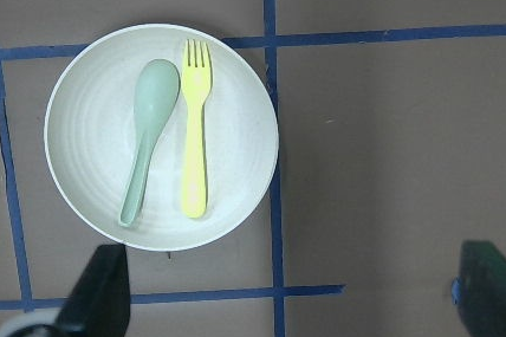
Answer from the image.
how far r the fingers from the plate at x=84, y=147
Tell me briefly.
My estimate: 370 mm.
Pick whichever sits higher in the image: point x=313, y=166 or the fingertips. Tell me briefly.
In the image, point x=313, y=166 appears higher than the fingertips.
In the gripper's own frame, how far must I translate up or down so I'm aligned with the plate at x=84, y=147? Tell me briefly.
Shift 52 mm down.
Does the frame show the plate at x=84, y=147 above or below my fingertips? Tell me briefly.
In the frame, the plate at x=84, y=147 is above the fingertips.
